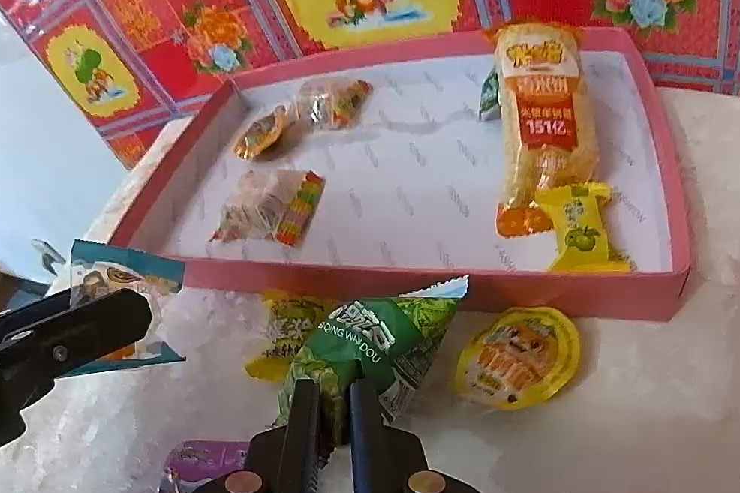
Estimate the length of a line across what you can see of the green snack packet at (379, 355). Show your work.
Actual span ≈ 3.2 cm
Edge pixels: (321, 323), (421, 378)
Apparent span = √((421 − 321)² + (378 − 323)²) = 114 px
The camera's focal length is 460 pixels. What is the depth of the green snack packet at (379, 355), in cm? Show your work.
Depth = focal length × actual span ÷ apparent span = 460 × 3.2 ÷ 114 = 12.9 cm
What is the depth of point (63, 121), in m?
0.493
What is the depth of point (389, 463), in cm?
8.5
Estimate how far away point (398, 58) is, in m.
0.272
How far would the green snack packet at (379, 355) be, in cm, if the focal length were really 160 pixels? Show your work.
Depth = focal length × actual span ÷ apparent span = 160 × 3.2 ÷ 114 = 4.5 cm
